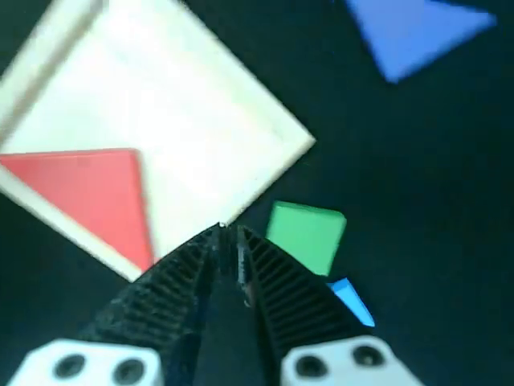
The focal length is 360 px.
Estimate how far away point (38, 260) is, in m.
0.202
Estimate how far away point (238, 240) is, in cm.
12.3
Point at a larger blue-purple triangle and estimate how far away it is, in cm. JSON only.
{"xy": [414, 33], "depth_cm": 15.7}
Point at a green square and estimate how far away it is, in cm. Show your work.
Position in the image: (305, 233)
Endpoints: (268, 223), (338, 246)
Apparent span = √((338 − 268)² + (246 − 223)²) = 74 px
True span ≈ 3.9 cm
Depth = focal length × true span ÷ apparent span = 360 × 3.9 ÷ 74 = 19.0 cm
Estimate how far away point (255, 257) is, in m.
0.115
